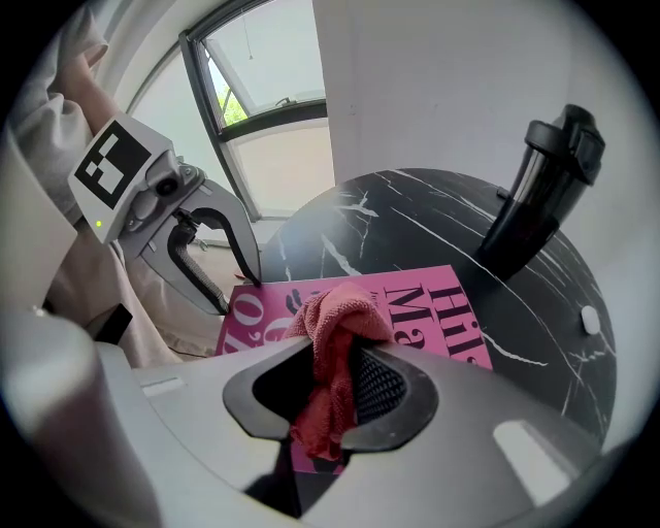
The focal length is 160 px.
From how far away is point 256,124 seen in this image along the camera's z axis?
2.553 ft

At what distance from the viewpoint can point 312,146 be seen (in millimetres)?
876

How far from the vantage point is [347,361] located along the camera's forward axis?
9.4 cm

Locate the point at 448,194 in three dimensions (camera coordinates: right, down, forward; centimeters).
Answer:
(26.3, -15.0, 28.0)

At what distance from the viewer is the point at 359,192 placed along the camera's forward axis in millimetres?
314

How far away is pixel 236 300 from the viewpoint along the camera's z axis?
0.151m

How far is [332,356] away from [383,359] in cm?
3.8

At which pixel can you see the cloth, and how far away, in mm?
(335, 316), 90 mm

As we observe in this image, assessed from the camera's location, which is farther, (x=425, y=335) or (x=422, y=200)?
(x=422, y=200)

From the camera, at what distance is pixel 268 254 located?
0.232 metres

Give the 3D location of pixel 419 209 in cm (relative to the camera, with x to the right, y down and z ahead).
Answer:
(16.4, -9.6, 25.4)

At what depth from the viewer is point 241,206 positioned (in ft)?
0.437

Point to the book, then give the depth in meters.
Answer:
(434, 308), 0.118 meters

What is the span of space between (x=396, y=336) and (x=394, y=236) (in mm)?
152

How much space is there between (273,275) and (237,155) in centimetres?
137.1

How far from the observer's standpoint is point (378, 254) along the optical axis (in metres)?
0.203

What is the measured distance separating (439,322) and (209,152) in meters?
1.707

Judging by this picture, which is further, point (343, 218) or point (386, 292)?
point (343, 218)

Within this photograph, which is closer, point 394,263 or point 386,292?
point 386,292
